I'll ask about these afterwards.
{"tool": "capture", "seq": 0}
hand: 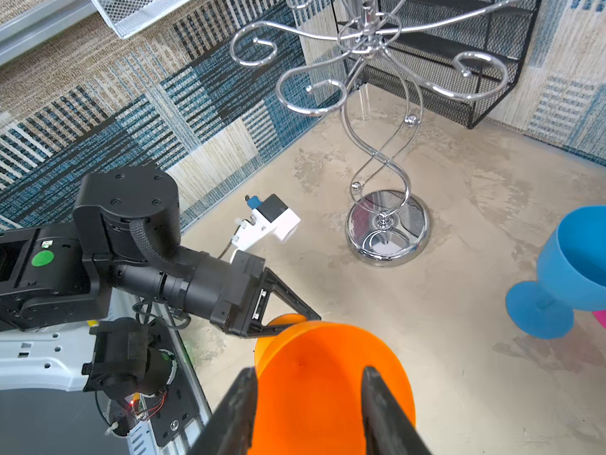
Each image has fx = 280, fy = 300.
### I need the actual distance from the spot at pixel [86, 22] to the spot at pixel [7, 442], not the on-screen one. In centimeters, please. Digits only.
68.4

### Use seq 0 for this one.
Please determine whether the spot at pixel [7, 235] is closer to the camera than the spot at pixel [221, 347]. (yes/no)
Yes.

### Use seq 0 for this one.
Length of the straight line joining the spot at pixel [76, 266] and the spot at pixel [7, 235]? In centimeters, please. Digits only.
6.1

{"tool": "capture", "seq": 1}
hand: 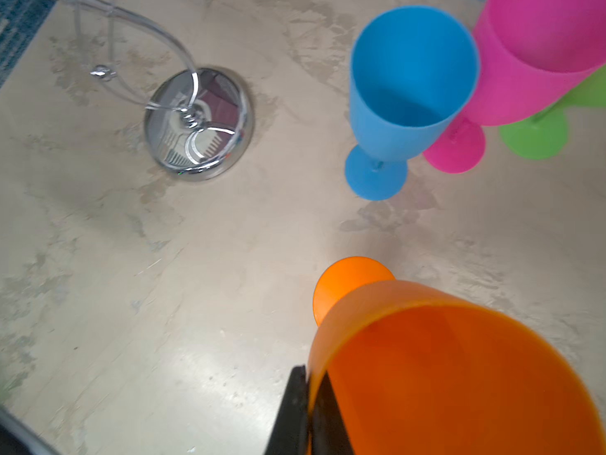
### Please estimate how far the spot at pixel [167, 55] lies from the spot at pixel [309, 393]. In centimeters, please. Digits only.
48.1

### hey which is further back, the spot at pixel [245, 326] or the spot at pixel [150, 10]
spot at pixel [150, 10]

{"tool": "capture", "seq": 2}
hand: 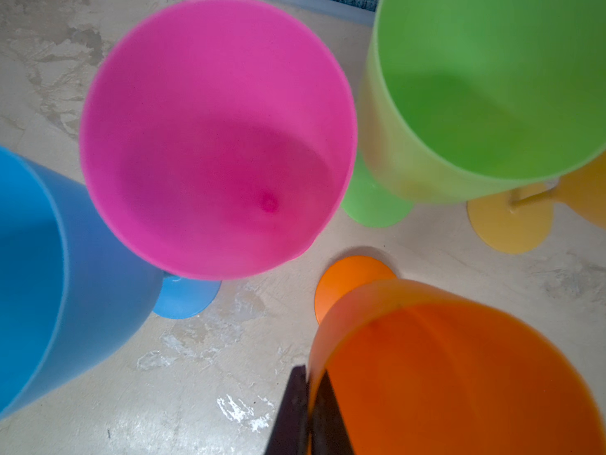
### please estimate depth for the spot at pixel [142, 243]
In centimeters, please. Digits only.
8.4

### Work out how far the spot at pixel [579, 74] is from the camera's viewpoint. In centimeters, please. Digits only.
9.6

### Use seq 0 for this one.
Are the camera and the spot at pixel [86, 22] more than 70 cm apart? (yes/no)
No.

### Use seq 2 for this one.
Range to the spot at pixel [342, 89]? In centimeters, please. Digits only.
8.6

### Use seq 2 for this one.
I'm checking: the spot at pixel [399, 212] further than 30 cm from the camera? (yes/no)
No.

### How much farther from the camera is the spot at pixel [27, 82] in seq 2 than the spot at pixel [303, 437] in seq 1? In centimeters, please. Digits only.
20.4

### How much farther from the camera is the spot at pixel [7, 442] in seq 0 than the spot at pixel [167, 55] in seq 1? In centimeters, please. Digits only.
8.9

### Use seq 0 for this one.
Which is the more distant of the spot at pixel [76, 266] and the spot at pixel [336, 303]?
spot at pixel [336, 303]

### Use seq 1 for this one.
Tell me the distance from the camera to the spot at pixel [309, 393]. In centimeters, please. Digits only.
7.6

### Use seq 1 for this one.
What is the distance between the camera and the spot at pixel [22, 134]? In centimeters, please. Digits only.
42.1

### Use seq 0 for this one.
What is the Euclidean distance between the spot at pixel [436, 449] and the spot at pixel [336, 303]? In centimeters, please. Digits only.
21.5

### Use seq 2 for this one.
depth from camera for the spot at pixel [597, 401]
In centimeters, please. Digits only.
22.7

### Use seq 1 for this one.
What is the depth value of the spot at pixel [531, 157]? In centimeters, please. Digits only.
31.8

